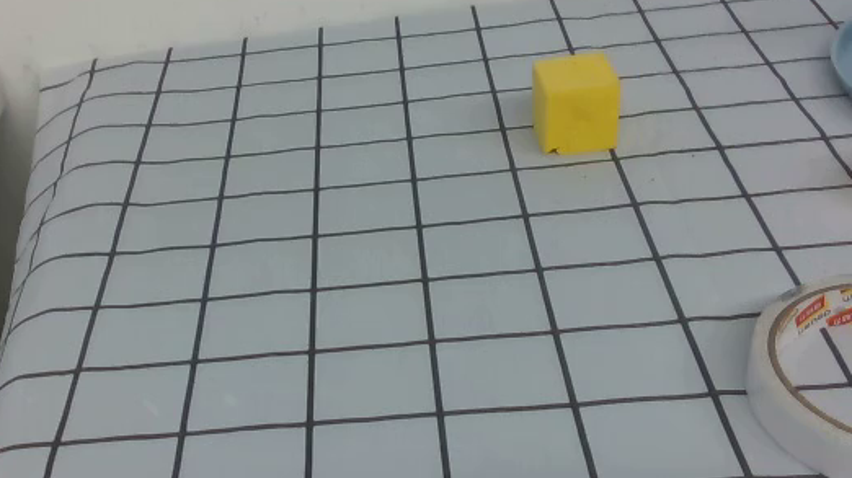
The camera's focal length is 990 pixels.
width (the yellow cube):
41 mm
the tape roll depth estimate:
352 mm
